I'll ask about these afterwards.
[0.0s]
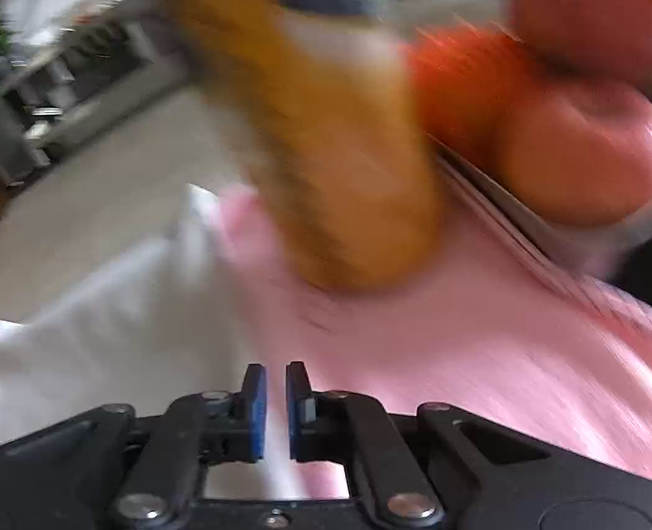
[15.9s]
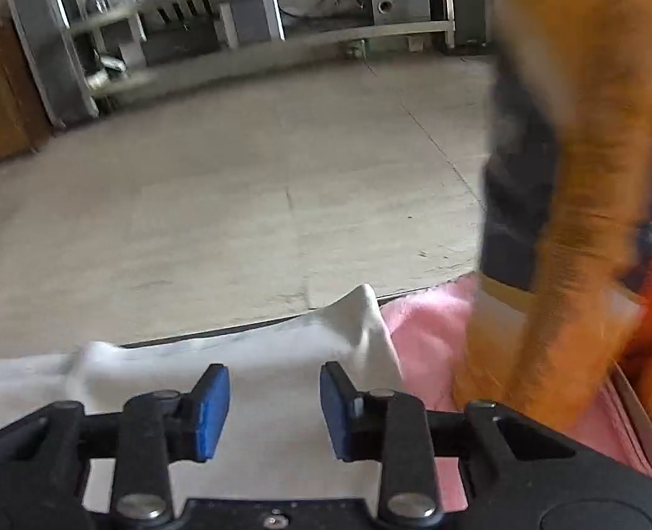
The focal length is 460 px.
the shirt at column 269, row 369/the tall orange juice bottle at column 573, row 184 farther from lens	The shirt
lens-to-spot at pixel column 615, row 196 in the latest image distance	13.4 cm
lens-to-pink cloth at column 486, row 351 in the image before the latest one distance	18.4 cm
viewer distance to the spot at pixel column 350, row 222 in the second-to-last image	18.7 cm
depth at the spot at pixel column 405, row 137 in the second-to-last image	17.5 cm
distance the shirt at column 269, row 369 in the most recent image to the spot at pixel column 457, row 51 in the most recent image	199.2 cm
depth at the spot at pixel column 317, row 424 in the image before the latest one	9.6 cm
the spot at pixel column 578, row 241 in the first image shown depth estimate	16.4 cm
